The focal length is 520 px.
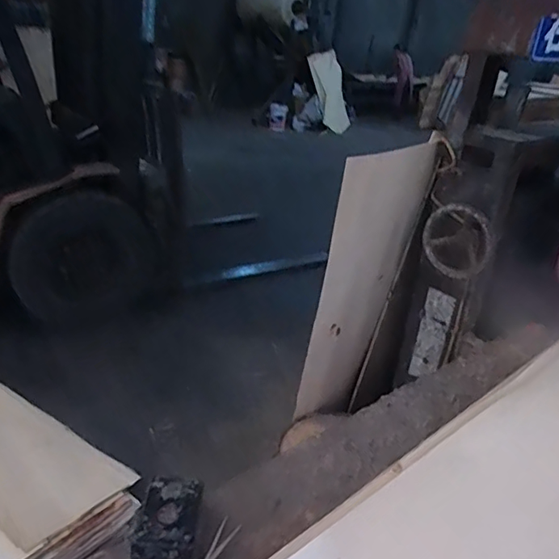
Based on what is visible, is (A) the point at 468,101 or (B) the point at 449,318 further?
(B) the point at 449,318

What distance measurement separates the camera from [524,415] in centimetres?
75.0

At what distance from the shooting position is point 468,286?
1.214 metres

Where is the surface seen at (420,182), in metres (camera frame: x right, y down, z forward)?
(0.333, -0.228, 1.220)

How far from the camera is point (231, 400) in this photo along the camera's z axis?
83.76 inches

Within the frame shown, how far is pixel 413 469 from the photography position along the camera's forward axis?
0.632m

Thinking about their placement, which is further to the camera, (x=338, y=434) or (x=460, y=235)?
(x=460, y=235)

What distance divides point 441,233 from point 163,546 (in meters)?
0.886

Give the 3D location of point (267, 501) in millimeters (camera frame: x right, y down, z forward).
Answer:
(-17, 321, 749)

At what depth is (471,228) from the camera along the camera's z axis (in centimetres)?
115.6

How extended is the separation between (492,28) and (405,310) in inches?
27.71

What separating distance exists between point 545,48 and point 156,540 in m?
1.065

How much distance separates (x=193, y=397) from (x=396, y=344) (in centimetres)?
103.4

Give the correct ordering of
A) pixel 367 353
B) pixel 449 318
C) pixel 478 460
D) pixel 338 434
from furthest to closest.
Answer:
pixel 367 353
pixel 449 318
pixel 338 434
pixel 478 460

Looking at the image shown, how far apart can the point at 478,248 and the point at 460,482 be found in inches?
25.31

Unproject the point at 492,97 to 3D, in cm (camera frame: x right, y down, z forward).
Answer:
(47.4, -40.5, 115.1)

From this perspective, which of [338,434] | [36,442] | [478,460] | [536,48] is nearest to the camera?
[478,460]

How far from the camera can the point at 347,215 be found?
1.140 m

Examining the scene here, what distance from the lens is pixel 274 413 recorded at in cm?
201.7

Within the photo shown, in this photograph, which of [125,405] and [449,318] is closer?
[449,318]

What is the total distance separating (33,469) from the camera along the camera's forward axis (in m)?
1.052

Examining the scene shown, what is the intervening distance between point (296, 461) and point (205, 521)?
18.4 centimetres

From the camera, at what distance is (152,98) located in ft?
7.702
